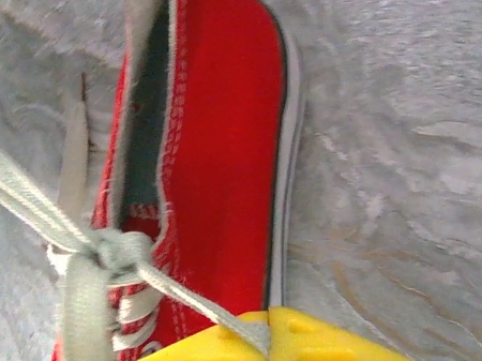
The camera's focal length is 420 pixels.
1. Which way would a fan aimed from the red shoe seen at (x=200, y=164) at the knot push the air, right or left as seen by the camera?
left
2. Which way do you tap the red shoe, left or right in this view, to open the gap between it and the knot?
right
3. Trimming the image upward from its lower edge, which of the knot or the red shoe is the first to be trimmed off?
the knot
